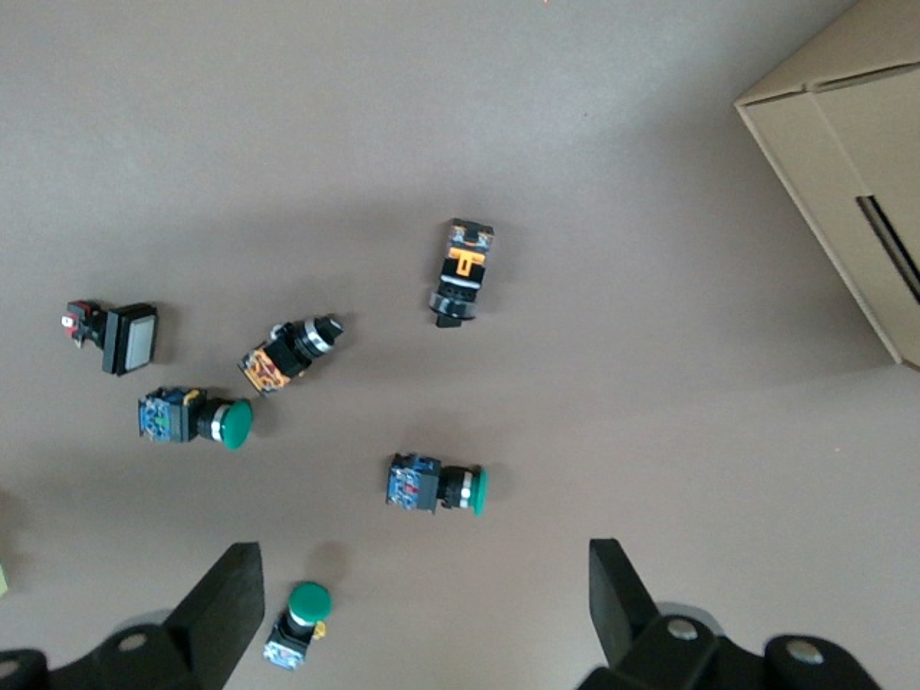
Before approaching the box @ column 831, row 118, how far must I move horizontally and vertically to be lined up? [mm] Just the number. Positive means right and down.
(207, -165)
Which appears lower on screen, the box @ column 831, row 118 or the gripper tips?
the gripper tips
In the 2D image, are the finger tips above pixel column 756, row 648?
yes
